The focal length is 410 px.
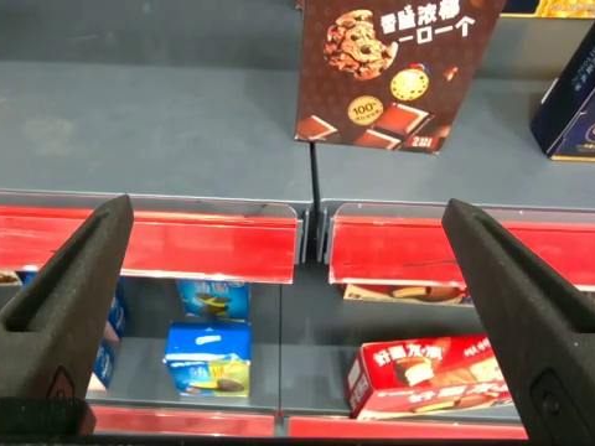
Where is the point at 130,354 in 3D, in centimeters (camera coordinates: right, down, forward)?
(-24.0, 19.0, 56.3)

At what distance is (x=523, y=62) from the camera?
0.331m

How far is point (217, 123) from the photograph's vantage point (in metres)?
0.263

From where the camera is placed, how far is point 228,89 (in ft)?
0.949

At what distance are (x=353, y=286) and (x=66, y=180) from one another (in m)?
0.475

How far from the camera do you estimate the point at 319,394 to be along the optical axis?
55.3 centimetres

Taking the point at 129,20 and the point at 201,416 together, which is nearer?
the point at 129,20

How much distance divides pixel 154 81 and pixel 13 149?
10.8 cm

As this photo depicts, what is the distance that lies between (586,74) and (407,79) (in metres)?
0.098

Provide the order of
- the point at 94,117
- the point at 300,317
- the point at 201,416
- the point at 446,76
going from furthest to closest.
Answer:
the point at 300,317 > the point at 201,416 > the point at 94,117 > the point at 446,76

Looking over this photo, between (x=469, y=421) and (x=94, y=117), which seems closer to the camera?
(x=94, y=117)

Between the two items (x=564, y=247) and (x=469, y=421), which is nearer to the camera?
(x=564, y=247)

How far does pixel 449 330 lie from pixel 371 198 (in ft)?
1.537

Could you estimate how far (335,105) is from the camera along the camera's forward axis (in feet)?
0.759

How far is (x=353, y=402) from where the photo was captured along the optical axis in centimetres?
52.8

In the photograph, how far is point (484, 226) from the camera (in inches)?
4.49

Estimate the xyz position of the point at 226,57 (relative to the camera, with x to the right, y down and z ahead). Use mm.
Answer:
(-57, -132, 319)

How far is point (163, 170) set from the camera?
0.233m

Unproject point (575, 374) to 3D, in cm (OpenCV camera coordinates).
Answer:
(4.9, 2.7, 7.6)

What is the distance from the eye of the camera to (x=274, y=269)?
232mm

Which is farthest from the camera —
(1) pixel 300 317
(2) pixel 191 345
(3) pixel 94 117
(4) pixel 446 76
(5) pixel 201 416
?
(1) pixel 300 317

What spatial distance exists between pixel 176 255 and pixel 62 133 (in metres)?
0.115

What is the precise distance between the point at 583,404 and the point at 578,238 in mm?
185
